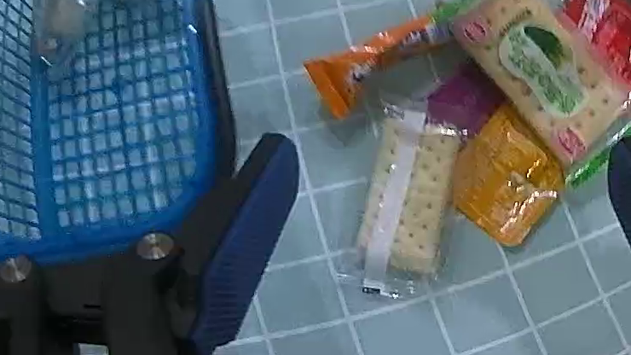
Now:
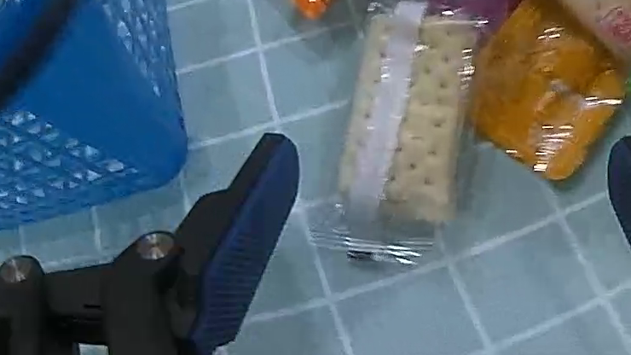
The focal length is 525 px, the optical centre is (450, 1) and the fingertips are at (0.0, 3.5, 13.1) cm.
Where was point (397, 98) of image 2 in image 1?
[402, 186]
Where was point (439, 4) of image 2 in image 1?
[435, 115]
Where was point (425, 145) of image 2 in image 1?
[419, 221]
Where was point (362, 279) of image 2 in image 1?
[371, 306]
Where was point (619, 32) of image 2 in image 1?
[565, 145]
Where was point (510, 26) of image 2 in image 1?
[486, 130]
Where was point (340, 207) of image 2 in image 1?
[358, 258]
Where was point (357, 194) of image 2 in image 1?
[372, 251]
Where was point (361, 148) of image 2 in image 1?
[375, 219]
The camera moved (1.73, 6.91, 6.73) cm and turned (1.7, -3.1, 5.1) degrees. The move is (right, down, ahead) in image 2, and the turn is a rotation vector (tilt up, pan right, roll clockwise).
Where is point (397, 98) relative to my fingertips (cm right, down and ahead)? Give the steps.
In image 1: (402, 186)
Lens distortion: too large to triangulate
Depth by eye ≈ 19.1 cm
Right of the camera = (x - centre x) · depth / focal length = (397 - 450) · 19.1 / 525 = -1.9 cm
Down from the camera = (y - centre y) · depth / focal length = (98 - 1) · 19.1 / 525 = 3.5 cm
Offset = (right, down, depth) - fingertips = (-1.9, 3.5, 19.1) - (0.0, 3.5, 13.1) = (-1.9, 0.0, 6.0) cm
Would the fingertips close on that exact spot? no
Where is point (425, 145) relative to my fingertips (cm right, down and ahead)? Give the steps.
In image 1: (419, 221)
Lens distortion: too large to triangulate
Depth by eye ≈ 18.2 cm
Right of the camera = (x - centre x) · depth / focal length = (425 - 450) · 18.2 / 525 = -0.9 cm
Down from the camera = (y - centre y) · depth / focal length = (145 - 1) · 18.2 / 525 = 5.0 cm
Offset = (right, down, depth) - fingertips = (-0.9, 5.0, 18.2) - (0.0, 3.5, 13.1) = (-0.9, 1.5, 5.1) cm
Would the fingertips close on that exact spot? no
